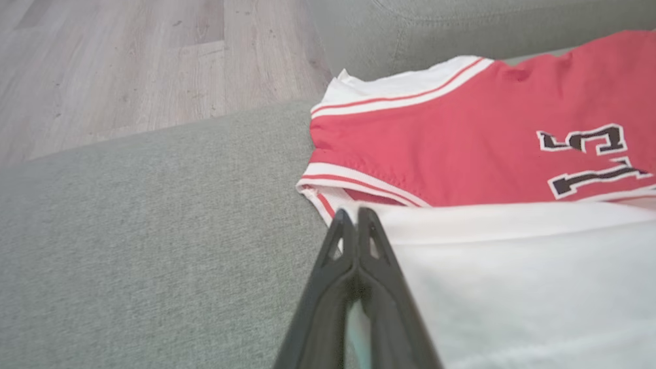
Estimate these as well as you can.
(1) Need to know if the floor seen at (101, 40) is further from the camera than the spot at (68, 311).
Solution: yep
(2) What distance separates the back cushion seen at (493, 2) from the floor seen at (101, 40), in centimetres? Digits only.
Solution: 114
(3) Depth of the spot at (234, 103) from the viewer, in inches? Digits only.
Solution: 32
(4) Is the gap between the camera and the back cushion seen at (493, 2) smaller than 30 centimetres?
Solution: nope
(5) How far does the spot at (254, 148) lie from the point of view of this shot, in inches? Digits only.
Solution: 9
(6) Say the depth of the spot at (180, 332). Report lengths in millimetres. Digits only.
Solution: 154
